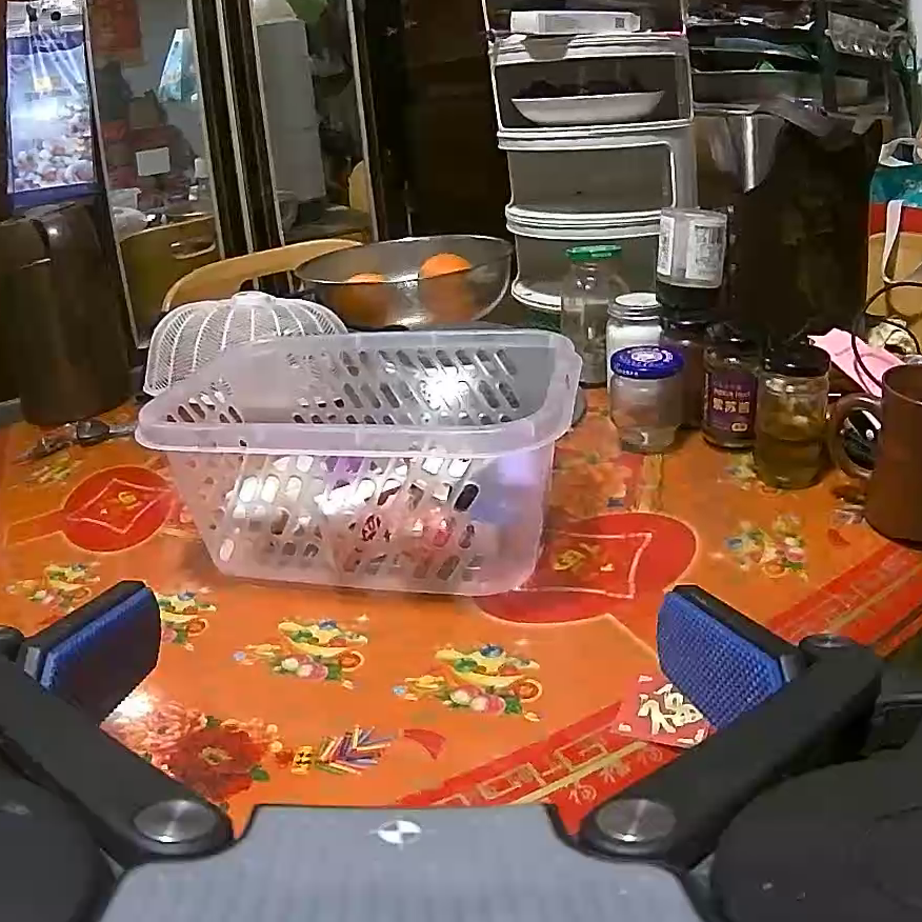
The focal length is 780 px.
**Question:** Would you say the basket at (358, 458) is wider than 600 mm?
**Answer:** Nope.

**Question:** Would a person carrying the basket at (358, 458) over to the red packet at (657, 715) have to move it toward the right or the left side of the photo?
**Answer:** Right.

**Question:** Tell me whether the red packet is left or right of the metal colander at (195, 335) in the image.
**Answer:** Right.

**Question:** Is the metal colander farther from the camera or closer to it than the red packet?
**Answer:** Farther.

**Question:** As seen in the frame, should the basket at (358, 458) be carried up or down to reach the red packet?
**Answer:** Down.

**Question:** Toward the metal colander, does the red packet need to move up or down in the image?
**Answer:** Up.

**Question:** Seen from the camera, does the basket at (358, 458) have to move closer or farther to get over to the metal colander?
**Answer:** Farther.

